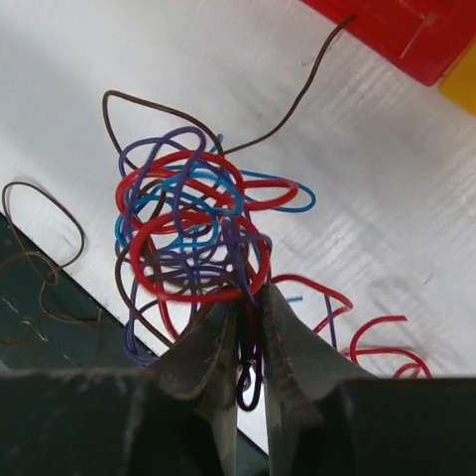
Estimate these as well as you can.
Prompt: So, is the red plastic bin @ (x=419, y=32) currently right of my fingers? True or false?
Response: true

Prompt: Would a 100 mm forward shift leave the gripper's fingertips beyond the red plastic bin @ (x=419, y=32)? True or false?
Response: true

